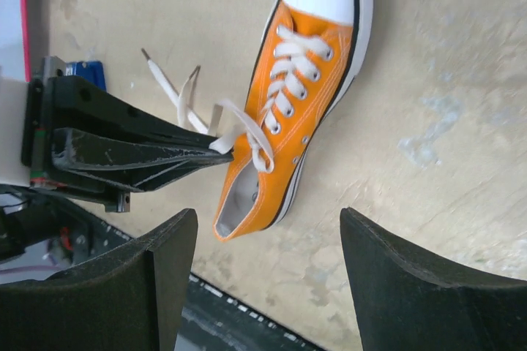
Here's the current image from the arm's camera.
quick check: the shoe near 318,29 left or right of the tool tip Answer: right
Along the gripper's pointing direction, would the shoe near 318,29 lie beyond a 10 in advance? Return a boolean. Answer: false
